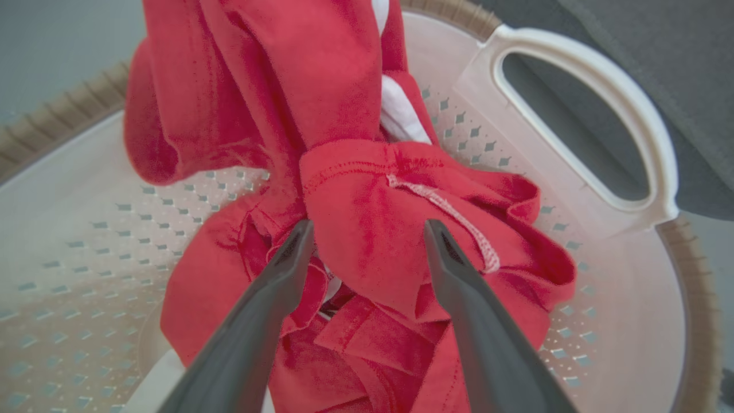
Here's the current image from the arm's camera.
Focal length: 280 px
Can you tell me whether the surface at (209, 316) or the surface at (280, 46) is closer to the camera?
The surface at (280, 46).
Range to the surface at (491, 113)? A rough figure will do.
15 centimetres.
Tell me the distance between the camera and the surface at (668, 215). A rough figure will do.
12 centimetres.
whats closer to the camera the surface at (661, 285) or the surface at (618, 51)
The surface at (661, 285).
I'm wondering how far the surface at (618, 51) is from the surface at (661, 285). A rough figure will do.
17 centimetres.
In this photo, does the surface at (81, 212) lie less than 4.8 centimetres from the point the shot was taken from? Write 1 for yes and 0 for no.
0
